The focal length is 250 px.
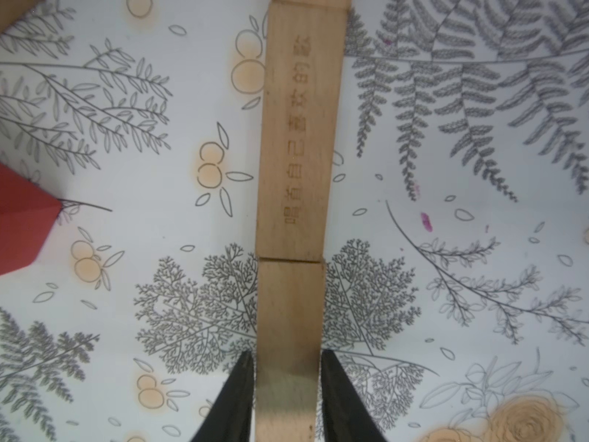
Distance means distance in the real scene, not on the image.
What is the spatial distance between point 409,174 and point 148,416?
5.96 inches

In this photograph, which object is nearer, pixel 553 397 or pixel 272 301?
pixel 272 301

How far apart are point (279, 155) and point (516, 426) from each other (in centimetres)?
16.8

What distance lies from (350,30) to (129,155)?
3.69 inches

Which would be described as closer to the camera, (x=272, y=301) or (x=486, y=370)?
(x=272, y=301)

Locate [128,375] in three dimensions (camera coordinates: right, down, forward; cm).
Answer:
(-7.4, 6.4, 10.5)

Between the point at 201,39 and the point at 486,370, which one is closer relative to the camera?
the point at 201,39

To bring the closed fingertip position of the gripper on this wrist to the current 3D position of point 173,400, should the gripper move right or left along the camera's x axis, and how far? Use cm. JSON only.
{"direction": "left", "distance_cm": 5.2}

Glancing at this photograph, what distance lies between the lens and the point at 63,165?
3.56 inches

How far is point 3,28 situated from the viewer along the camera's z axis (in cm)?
8.1

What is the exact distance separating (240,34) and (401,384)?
154mm

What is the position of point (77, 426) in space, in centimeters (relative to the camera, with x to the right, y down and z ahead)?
(-9.9, 8.7, 10.7)

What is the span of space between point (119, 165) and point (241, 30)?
0.065m

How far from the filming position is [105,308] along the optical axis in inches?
3.94

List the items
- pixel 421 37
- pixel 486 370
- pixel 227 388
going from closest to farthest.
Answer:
1. pixel 227 388
2. pixel 421 37
3. pixel 486 370

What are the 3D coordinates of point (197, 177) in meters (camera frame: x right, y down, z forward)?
(-0.038, -0.016, 0.095)

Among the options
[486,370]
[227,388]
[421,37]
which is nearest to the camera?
[227,388]

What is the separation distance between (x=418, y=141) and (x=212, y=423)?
4.38 inches

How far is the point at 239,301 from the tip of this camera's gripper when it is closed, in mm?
29

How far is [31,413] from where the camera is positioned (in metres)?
0.104

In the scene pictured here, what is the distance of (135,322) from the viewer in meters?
0.102

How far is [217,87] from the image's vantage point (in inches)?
3.59

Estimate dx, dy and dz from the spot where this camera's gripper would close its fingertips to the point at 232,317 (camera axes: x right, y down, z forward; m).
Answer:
(-0.023, -0.012, 0.011)

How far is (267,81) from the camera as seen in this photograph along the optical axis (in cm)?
7.9

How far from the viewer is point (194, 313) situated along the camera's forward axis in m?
0.104

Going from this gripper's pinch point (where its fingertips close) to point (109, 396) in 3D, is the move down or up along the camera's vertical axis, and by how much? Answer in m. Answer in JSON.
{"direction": "down", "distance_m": 0.022}

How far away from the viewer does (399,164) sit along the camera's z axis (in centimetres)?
10.1
